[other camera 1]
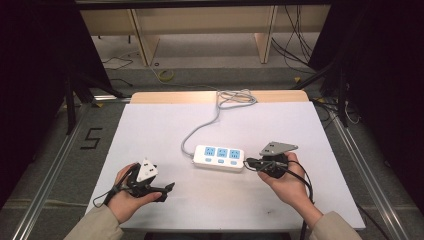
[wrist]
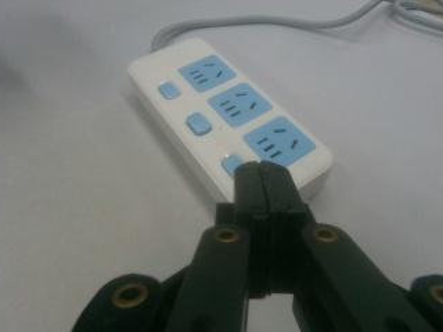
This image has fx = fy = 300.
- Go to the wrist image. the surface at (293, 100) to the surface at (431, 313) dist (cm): 21.6
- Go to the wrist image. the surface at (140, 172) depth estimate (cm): 21.4
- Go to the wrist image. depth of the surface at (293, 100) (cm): 25.1
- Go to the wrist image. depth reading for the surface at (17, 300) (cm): 16.9
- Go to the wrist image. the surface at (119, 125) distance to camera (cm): 24.1
